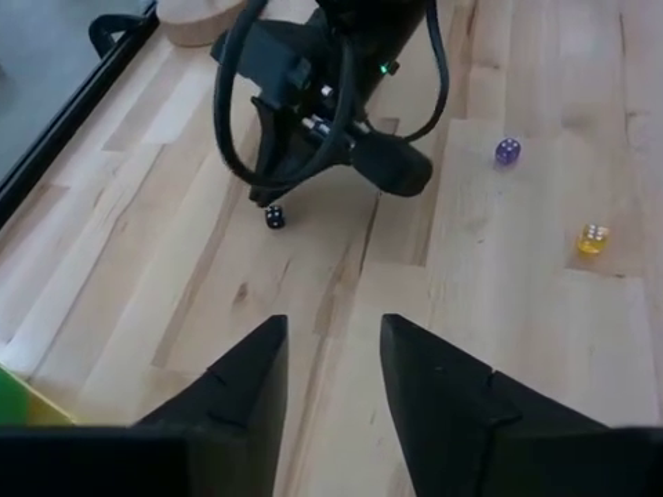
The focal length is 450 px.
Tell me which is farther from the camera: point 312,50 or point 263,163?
point 263,163

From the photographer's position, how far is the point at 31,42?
277.4cm

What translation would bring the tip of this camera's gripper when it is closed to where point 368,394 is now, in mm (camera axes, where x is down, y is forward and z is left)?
(69, 166, -21)

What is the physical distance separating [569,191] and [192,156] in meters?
0.33

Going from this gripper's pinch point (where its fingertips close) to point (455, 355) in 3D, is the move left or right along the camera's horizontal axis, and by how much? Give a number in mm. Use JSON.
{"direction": "right", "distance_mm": 21}

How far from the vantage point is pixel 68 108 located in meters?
0.49

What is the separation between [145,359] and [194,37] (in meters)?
0.41

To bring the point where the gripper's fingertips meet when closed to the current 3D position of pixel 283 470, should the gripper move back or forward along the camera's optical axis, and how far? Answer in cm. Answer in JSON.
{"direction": "forward", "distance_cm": 14.7}

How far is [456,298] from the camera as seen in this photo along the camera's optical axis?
304 mm

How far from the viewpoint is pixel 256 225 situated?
36.7 cm

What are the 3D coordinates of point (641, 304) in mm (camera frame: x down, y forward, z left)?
(34, 284, -187)

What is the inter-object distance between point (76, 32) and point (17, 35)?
0.51 metres

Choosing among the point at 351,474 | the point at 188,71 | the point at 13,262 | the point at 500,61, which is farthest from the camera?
the point at 188,71

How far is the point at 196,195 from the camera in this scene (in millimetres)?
398

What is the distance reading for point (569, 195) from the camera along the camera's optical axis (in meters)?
0.34

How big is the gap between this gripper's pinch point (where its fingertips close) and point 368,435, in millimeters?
177

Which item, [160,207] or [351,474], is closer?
[351,474]

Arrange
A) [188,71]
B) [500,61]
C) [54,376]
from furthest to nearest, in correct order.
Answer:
[188,71] > [500,61] > [54,376]

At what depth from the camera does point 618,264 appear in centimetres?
30.2

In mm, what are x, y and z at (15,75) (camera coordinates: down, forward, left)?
(-1069, 2586, 1945)

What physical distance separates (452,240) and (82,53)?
299.2cm

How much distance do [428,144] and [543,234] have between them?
122 millimetres

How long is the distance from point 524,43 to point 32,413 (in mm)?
521

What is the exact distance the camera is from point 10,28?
9.574 ft

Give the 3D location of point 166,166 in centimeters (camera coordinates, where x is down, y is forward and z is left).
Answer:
(-8.1, 42.7, 16.3)

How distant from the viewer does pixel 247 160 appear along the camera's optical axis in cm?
41.4

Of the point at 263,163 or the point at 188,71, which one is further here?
the point at 188,71
